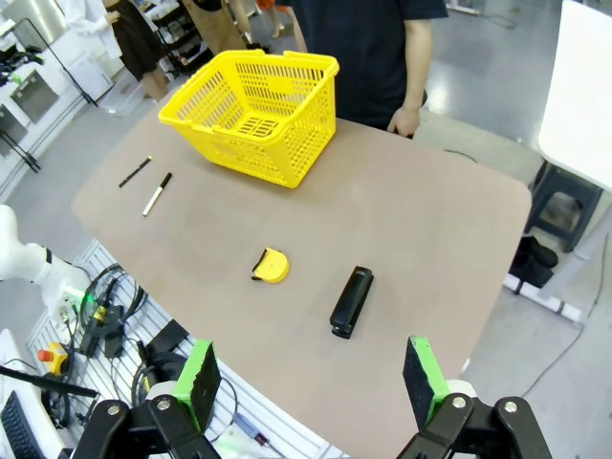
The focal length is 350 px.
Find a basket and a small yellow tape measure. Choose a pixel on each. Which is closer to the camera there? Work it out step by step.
Basket: pixel (255, 110), depth: about 88.8 cm
Small yellow tape measure: pixel (271, 270), depth: about 62.3 cm
Compare the depths: 62.3 < 88.8
Answer: small yellow tape measure
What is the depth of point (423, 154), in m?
0.697
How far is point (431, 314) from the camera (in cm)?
53.4
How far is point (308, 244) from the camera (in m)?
0.660
